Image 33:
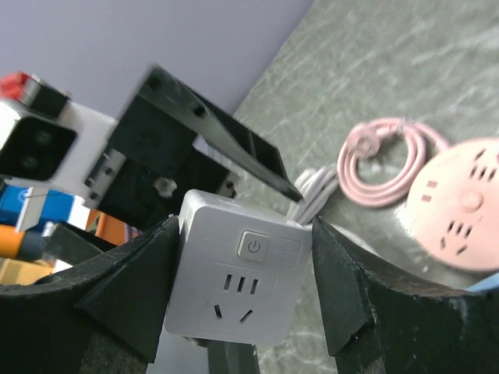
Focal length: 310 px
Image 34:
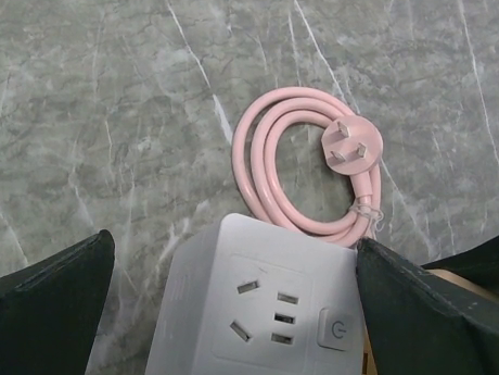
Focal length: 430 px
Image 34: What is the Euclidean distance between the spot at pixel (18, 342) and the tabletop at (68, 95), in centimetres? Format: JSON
{"result_cm": 15.5}
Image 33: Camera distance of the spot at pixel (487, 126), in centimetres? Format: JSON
{"result_cm": 26.2}
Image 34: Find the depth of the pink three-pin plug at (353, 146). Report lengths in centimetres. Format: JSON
{"result_cm": 25.5}
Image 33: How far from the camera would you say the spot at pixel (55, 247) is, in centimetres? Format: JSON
{"result_cm": 19.4}
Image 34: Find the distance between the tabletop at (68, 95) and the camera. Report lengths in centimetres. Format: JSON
{"result_cm": 21.5}
